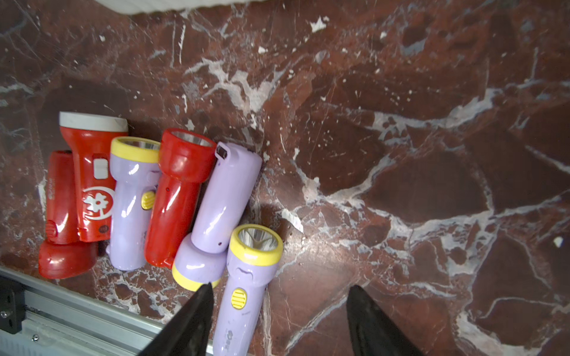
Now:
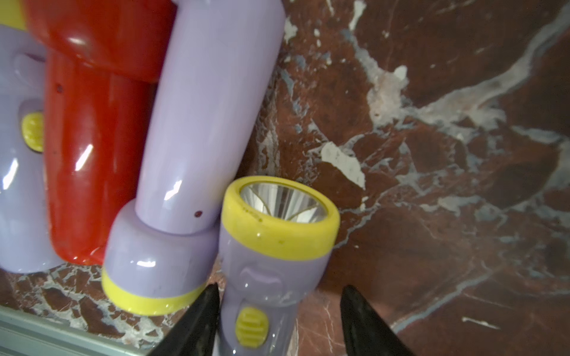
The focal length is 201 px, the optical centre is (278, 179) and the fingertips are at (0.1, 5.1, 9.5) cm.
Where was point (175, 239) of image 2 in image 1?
[208, 254]
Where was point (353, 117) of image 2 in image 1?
[296, 198]
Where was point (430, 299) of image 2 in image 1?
[341, 296]
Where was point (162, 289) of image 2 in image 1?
[202, 278]
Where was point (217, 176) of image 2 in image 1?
[229, 226]
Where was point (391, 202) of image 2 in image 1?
[316, 241]
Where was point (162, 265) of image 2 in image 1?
[202, 266]
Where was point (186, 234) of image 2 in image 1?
[213, 253]
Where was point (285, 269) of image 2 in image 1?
[255, 269]
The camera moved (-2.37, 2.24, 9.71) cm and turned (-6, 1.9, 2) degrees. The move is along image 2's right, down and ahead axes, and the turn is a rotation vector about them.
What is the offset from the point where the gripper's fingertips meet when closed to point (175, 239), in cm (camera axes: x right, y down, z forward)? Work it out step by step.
Same point in image 1: (208, 254)
Lens distortion: small
Corrected for the turn = (208, 254) rotated by (6, -1.9, -2) degrees = (205, 234)
Disparity in x = 205 - 175 = 30 px
Pixels from centre = 205 - 278 = -73 px
Depth = (focal length * move right - pixels from centre * move ahead) / disparity = (201 * (-2.37) - (-73) * 9.71) / 30 = (-476.37 - (-708.83)) / 30 = 232.46 / 30 = 7.7 cm
Right of the camera = (x - centre x) * depth / focal length = (175 - 278) * 7.7 / 201 = -3.9 cm
Down from the camera = (y - centre y) * depth / focal length = (239 - 179) * 7.7 / 201 = 2.3 cm
From the fingertips = (right, down, depth) - fingertips = (-3.9, 2.3, 7.7) - (0.1, 5.1, 9.5) = (-4.0, -2.8, -1.8) cm
If I closed now, would that point be between the fingertips? no
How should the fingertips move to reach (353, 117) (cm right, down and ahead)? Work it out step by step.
Same point in image 1: (296, 198)
Lens distortion: small
Corrected for the turn = (296, 198) rotated by (6, -1.9, -2) degrees = (290, 176)
Disparity in x = 290 - 353 = -63 px
Pixels from centre = 290 - 278 = 12 px
Depth = (focal length * move right - pixels from centre * move ahead) / disparity = (201 * (-2.37) - 12 * 9.71) / (-63) = (-476.37 - 116.52) / (-63) = -592.89 / (-63) = 9.4 cm
Right of the camera ~ 3.5 cm
Down from the camera ~ -2.7 cm
From the fingertips = (right, down, depth) - fingertips = (3.5, -2.7, 9.4) - (0.1, 5.1, 9.5) = (3.4, -7.8, -0.1) cm
If I closed now, would that point be between the fingertips? no
